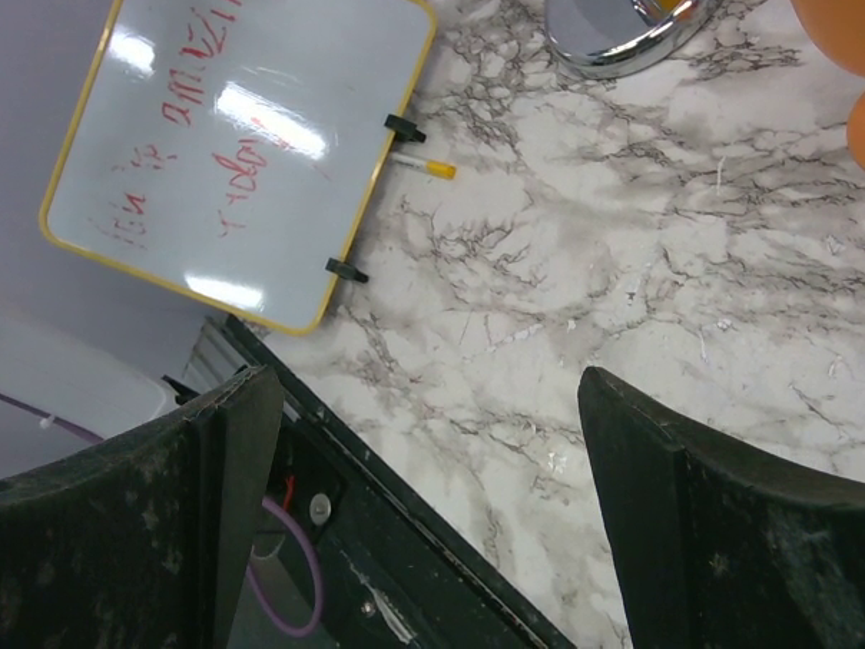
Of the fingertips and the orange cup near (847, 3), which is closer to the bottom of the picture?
the fingertips
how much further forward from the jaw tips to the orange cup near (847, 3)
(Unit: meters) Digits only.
0.107
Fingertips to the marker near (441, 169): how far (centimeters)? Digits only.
39.4
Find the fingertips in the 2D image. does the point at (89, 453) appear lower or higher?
lower
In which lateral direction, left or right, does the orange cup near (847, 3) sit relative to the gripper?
right
